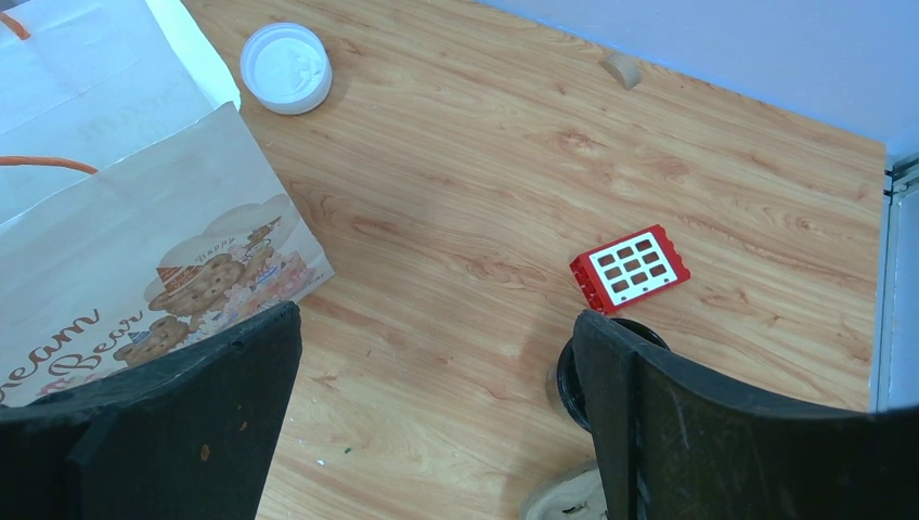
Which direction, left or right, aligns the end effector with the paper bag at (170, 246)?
left
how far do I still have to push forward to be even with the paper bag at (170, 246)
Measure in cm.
8.8 cm
